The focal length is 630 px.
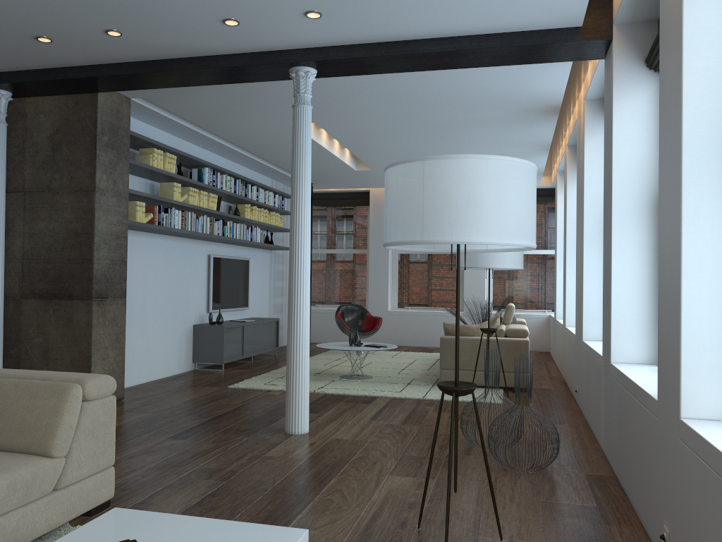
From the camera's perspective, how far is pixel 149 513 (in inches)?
106

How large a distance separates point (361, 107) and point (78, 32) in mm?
2778

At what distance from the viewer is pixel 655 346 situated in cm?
419

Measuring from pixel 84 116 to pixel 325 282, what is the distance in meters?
7.28

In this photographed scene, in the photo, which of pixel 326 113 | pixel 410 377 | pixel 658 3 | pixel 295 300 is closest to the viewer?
pixel 658 3

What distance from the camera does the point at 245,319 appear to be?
382 inches

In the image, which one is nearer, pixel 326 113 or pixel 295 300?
pixel 295 300

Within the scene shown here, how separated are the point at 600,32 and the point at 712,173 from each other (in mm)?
2254

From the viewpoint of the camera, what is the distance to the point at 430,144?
808 centimetres

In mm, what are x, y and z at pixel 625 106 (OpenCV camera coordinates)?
(1802, -1119, 4268)

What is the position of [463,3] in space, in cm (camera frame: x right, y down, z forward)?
(66, -172, 401)

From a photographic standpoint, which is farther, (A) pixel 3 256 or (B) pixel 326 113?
(B) pixel 326 113

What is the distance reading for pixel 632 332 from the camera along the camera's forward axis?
4226mm

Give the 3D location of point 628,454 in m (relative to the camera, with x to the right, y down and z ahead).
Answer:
(1.52, 1.04, 3.55)

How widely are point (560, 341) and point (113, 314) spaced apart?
5.83 m

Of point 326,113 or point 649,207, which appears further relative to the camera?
point 326,113

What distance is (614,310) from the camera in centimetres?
425

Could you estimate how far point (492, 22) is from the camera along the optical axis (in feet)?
14.1

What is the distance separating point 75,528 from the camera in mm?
2947

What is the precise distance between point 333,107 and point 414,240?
13.6ft

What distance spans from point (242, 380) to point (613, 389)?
181 inches

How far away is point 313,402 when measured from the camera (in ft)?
20.3

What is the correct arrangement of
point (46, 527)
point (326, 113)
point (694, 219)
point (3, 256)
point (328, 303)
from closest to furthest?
point (694, 219), point (46, 527), point (3, 256), point (326, 113), point (328, 303)
